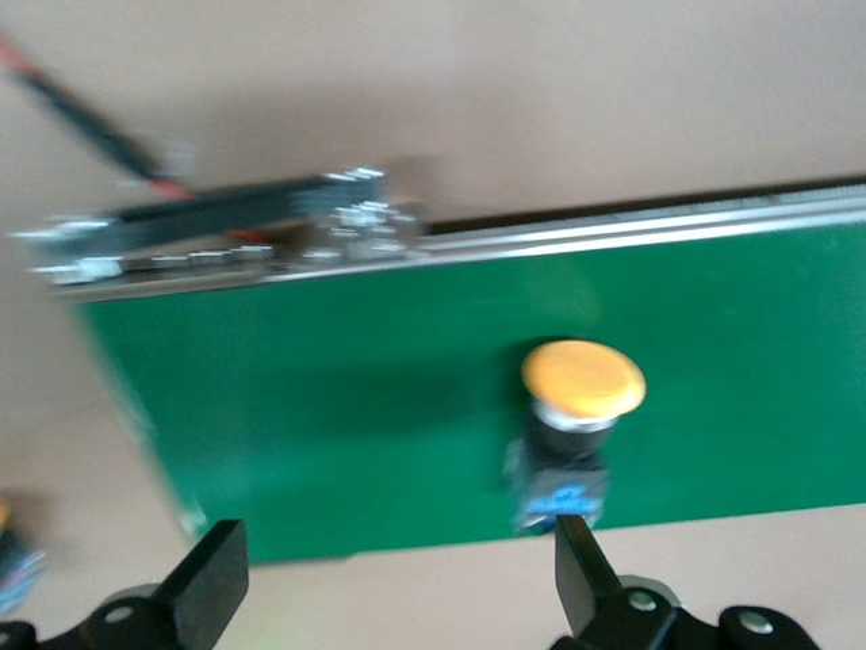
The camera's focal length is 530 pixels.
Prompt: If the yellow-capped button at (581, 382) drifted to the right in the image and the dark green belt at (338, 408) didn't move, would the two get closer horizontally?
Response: No

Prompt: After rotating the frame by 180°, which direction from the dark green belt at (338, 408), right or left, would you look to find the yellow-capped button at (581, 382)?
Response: Left

